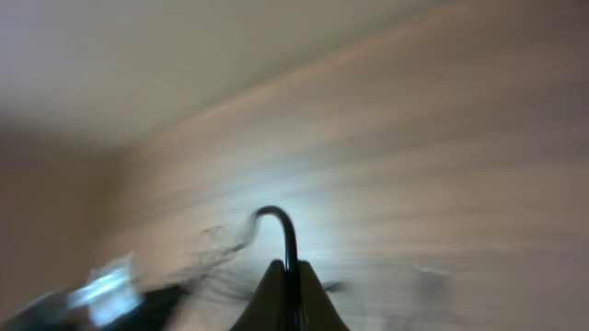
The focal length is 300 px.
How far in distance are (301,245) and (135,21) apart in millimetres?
474

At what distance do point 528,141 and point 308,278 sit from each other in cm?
41.8

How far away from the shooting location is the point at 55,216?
84.0cm

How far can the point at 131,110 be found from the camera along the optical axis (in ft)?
2.49

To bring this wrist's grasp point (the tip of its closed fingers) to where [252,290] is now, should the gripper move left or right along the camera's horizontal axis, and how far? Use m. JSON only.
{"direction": "left", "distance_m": 0.070}

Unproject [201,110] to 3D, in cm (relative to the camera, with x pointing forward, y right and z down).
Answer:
(77.5, -23.5, -14.1)

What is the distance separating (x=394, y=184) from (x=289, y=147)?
21.6 centimetres

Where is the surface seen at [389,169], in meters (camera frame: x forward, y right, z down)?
(0.459, 0.151, 0.007)

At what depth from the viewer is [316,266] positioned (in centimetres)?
48.1

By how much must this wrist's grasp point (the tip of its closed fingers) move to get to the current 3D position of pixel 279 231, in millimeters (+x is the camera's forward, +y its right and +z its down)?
(445, -22, 85)

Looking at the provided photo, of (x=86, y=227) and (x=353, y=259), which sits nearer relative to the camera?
(x=353, y=259)

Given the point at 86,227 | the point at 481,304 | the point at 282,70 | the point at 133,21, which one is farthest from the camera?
the point at 86,227

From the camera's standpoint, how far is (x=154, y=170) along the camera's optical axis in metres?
0.83

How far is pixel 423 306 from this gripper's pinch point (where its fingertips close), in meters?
0.37

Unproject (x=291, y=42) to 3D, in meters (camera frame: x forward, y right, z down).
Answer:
(0.566, 0.000, -0.232)

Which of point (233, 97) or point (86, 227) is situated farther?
point (86, 227)

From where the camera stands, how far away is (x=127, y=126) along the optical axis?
0.83 metres

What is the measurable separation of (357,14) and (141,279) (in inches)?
29.54

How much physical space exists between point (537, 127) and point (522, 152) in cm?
3.6

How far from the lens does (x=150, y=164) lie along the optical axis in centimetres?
84.4

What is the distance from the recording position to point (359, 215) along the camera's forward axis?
1.527 ft

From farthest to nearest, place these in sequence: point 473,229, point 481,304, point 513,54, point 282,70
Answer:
point 282,70 > point 513,54 > point 473,229 > point 481,304

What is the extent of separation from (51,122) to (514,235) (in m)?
1.03

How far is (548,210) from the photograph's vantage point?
342mm

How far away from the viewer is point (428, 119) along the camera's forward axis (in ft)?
1.47

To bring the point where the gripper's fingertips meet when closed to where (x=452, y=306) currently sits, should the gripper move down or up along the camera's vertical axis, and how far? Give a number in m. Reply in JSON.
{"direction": "down", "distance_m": 0.141}

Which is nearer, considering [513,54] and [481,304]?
[481,304]
